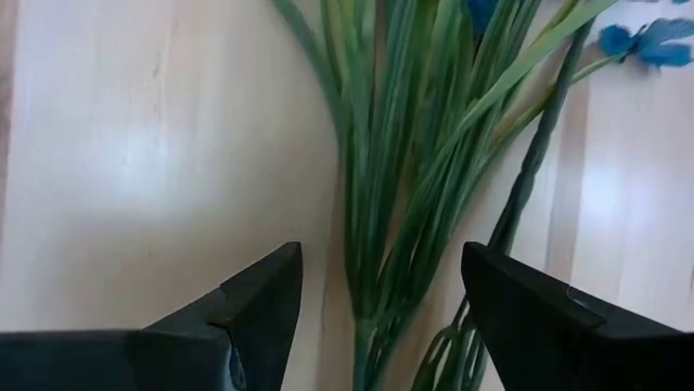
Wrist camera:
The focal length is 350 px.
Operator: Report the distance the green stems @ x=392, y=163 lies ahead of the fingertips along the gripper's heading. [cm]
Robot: Around 1.5 cm.
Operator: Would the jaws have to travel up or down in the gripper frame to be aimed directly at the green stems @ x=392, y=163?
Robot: Up.
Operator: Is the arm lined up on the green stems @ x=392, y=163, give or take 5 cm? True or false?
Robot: True.
